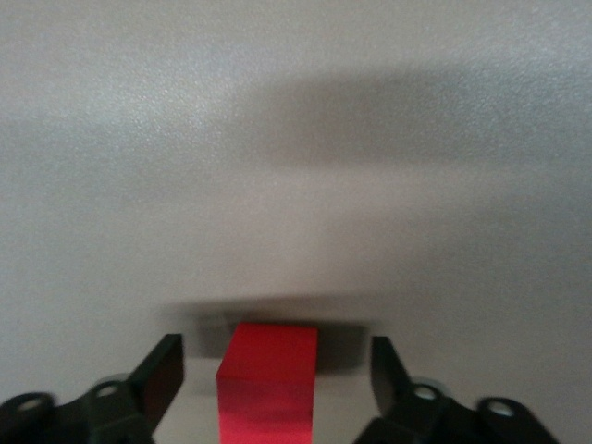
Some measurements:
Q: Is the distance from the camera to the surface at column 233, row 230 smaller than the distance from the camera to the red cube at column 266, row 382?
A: no
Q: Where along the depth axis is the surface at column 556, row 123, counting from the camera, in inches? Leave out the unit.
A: 4.9
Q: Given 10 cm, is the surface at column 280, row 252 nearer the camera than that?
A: no
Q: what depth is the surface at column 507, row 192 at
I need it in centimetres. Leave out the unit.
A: 13.1
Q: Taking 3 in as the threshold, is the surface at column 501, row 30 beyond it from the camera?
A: yes
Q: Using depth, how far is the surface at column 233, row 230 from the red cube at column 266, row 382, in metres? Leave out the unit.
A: 0.058
